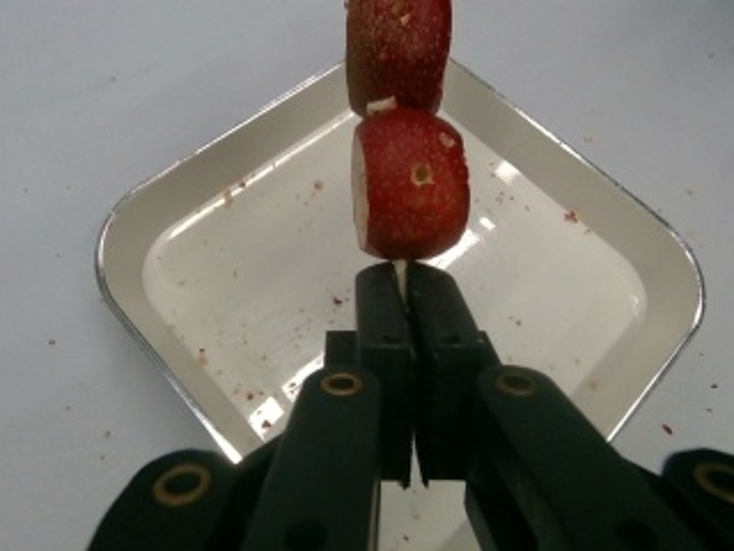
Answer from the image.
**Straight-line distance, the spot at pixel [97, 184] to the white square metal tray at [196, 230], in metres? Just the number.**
0.043

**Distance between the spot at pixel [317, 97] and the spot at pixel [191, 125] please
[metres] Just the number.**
0.051

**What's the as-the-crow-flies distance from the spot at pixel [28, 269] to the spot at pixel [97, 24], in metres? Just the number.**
0.118

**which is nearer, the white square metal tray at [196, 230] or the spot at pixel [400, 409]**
spot at pixel [400, 409]

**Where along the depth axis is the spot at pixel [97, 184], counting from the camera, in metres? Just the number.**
0.175

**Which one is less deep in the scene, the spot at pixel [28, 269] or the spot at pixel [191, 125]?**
spot at pixel [28, 269]

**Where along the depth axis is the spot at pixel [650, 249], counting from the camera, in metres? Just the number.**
0.174

